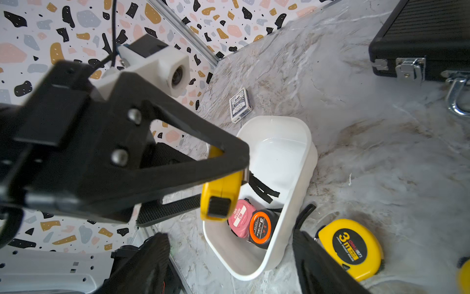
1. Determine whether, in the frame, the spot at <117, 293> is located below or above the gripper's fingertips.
below
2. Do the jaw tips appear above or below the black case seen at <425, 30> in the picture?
below
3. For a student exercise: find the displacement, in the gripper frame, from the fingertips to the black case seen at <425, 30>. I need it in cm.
right: 22.3; up: 11.4; forward: 16.6
